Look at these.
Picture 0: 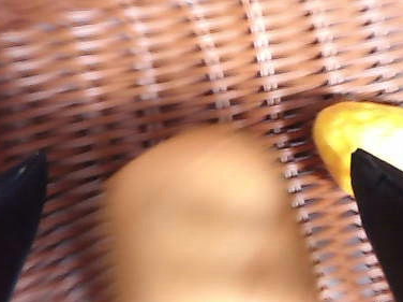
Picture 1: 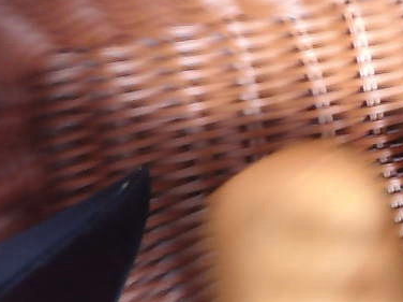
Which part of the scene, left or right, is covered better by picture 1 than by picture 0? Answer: Left.
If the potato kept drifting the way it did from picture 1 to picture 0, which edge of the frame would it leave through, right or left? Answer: Left.
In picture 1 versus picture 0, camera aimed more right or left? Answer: Left.
